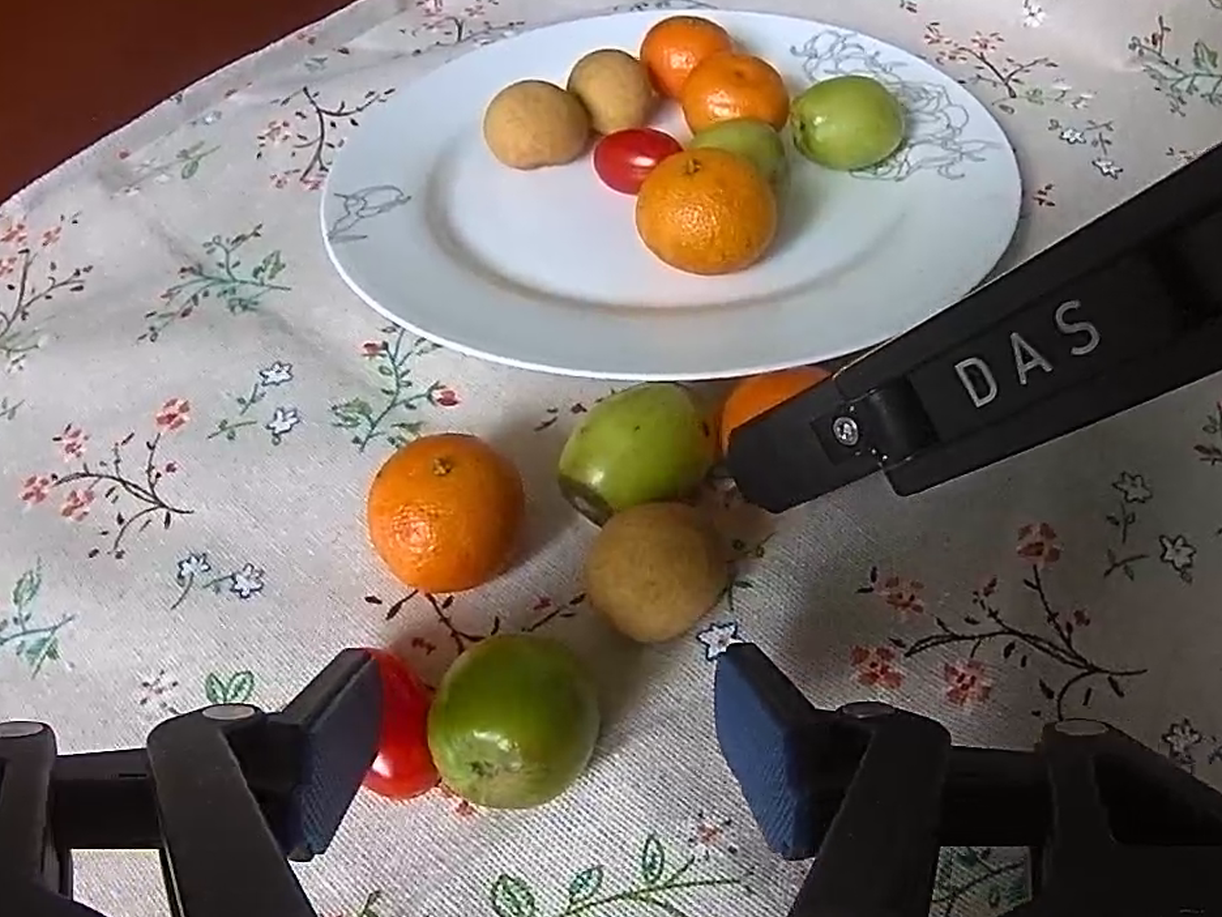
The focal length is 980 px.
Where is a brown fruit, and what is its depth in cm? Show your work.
Pixel: (656, 571)
Opposite edges: (607, 624), (705, 515)
Size in pixels = sqrt((705 - 607)**2 + (624 - 515)**2) = 147 px
Physical size ~ 2.8 cm
Depth = focal length * physical size / size in pixels = 980 * 2.8 / 147 = 18.7 cm
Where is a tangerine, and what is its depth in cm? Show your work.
Pixel: (444, 512)
Opposite edges: (445, 433), (445, 593)
Size in pixels = 593 - 433 = 160 px
Physical size ~ 3.2 cm
Depth = focal length * physical size / size in pixels = 980 * 3.2 / 160 = 19.6 cm
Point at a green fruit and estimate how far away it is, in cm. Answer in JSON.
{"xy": [636, 450], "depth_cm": 19.4}
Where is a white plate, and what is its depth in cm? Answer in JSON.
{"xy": [529, 277], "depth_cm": 25.4}
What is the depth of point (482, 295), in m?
0.243
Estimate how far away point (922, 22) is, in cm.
35.2
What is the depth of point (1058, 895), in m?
0.061
